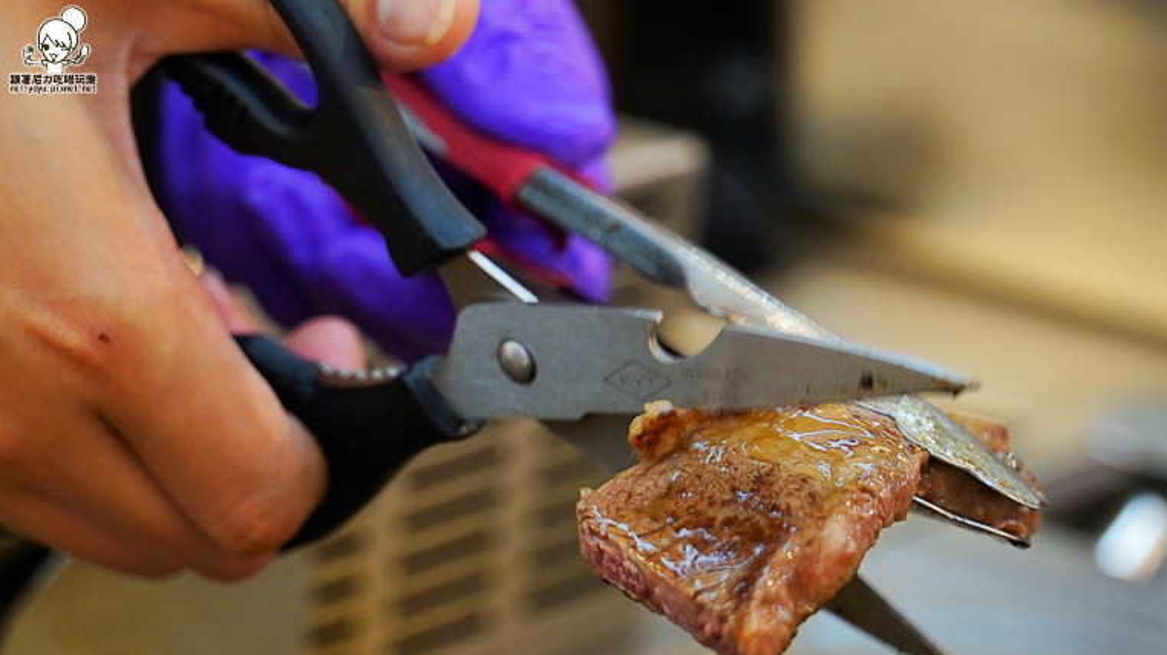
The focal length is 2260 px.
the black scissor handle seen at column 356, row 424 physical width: 4.1 centimeters
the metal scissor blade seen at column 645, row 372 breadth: 1.8 centimeters
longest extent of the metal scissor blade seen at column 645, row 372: 8.9 centimeters
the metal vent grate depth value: 61.1 centimeters
